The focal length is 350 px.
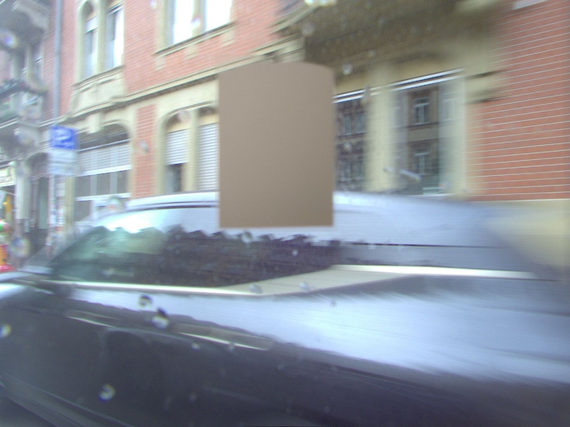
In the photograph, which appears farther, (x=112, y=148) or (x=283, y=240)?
(x=112, y=148)

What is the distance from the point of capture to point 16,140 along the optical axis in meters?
12.0

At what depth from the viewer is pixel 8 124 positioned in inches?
427

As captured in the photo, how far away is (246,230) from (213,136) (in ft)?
19.6

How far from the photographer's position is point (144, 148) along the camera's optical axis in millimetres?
8267

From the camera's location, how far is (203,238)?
1.73 m

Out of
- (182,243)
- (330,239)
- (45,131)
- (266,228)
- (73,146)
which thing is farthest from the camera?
(45,131)

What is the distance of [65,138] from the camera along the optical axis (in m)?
6.70

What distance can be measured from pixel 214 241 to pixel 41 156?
12.4 metres

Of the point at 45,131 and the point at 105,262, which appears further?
the point at 45,131

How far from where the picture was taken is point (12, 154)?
12080 millimetres

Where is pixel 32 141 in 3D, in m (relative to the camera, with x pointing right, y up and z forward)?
(-8.21, 2.23, 11.37)

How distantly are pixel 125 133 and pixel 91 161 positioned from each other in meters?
1.58

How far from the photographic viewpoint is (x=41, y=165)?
11418 millimetres

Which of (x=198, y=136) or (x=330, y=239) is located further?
(x=198, y=136)

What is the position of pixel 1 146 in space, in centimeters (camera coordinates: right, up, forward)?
(-986, 224, 1217)

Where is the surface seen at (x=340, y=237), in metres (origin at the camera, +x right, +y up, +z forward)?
(0.24, -0.10, 1.53)

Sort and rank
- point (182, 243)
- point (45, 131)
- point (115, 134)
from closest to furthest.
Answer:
point (182, 243) < point (115, 134) < point (45, 131)

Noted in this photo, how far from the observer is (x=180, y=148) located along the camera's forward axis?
786cm

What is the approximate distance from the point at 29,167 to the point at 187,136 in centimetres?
737

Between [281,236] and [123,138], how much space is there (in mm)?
9664

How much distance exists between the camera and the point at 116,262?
10.8 feet

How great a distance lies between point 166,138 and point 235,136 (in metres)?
2.19
